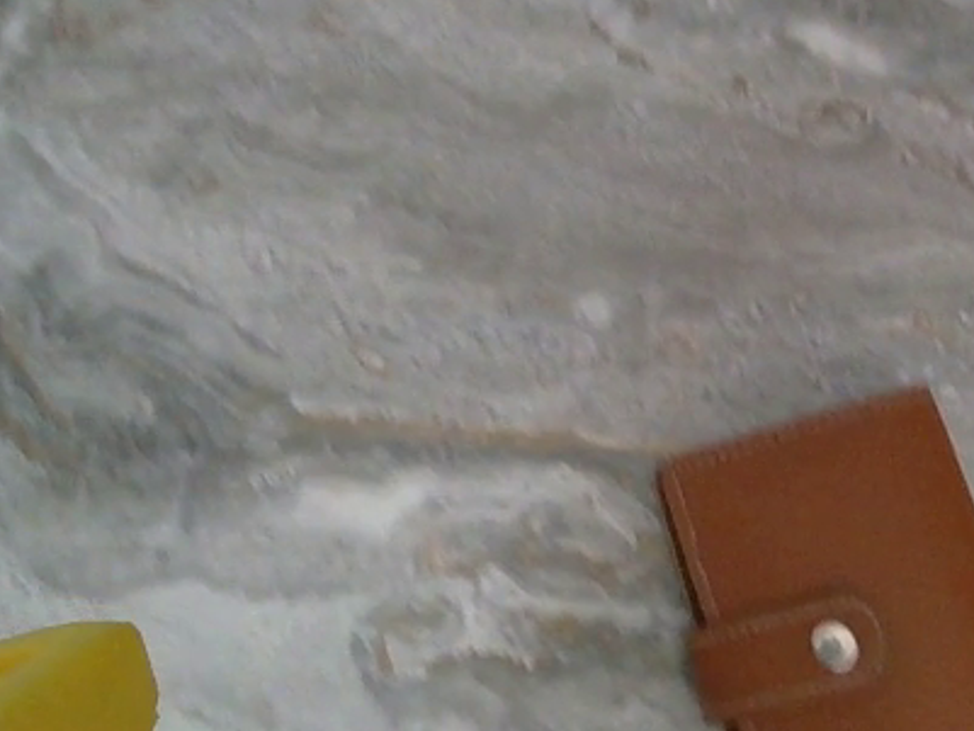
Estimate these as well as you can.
Centering the tool tip on the strap calls for a sideways translation of 3.5 centimetres to the right.
The side offset from the fingertips to the tan leather card holder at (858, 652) works out to 5.3 centimetres to the right.
The strap lies ahead of the gripper tips, along the gripper axis, by 9.2 centimetres.
Depth-wise, along the approach, the tan leather card holder lies in front of the fingers by 9.2 centimetres.
